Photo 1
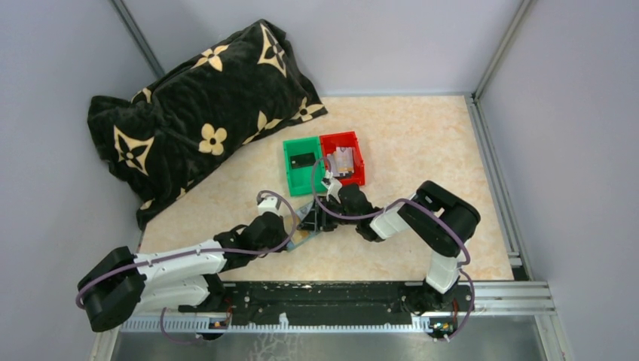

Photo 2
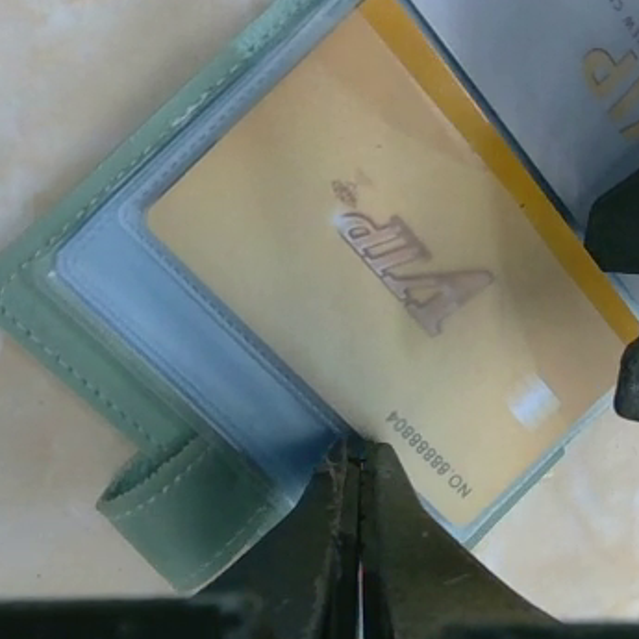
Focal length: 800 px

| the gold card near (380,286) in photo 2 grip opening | 55 mm |
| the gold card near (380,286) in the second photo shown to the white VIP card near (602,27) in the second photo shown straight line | 66 mm |
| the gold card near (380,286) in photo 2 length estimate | 85 mm |
